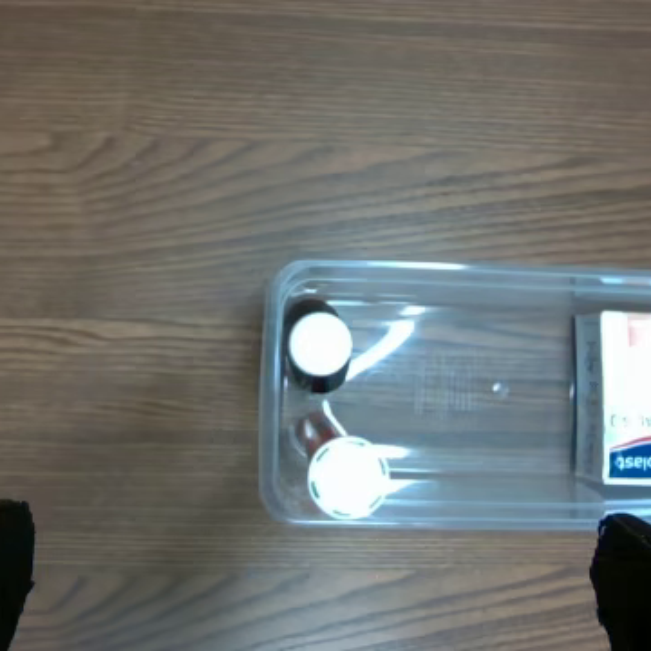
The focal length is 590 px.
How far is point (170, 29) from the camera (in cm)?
39.3
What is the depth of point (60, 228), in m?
0.38
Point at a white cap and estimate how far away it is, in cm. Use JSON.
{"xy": [348, 463], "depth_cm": 24.3}
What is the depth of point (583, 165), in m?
0.41
